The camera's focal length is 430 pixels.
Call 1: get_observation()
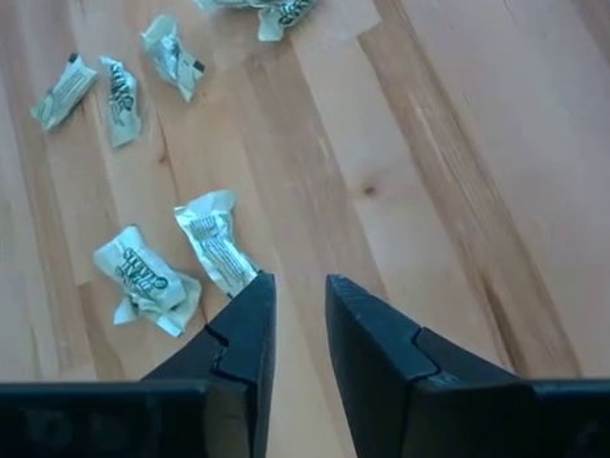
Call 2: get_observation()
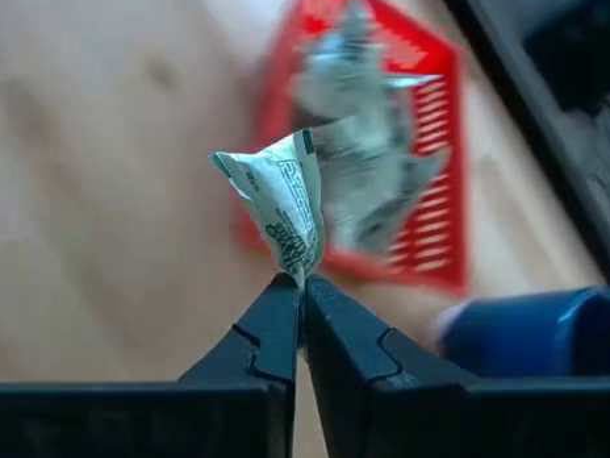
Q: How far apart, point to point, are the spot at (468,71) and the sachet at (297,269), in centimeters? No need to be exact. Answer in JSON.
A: {"estimate_cm": 34}
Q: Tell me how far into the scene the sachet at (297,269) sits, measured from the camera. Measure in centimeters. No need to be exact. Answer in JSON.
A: {"estimate_cm": 10}
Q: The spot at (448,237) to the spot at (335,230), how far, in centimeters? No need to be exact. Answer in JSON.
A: {"estimate_cm": 7}
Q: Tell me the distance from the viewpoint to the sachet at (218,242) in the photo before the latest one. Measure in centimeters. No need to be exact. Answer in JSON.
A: {"estimate_cm": 21}
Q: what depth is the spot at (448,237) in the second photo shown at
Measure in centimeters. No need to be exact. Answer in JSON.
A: {"estimate_cm": 23}
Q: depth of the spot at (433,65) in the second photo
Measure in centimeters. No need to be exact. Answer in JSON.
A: {"estimate_cm": 27}
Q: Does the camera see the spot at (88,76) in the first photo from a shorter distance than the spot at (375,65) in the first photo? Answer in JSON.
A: {"estimate": false}
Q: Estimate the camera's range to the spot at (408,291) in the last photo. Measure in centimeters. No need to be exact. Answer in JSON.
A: {"estimate_cm": 27}
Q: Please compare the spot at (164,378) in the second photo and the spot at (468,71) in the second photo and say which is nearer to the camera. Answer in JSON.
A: {"estimate": "spot at (164,378) in the second photo"}
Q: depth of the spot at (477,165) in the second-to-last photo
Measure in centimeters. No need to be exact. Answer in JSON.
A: {"estimate_cm": 19}
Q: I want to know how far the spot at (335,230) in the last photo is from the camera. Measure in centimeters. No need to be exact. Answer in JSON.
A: {"estimate_cm": 19}
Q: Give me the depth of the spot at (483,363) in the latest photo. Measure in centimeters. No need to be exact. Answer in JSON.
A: {"estimate_cm": 22}
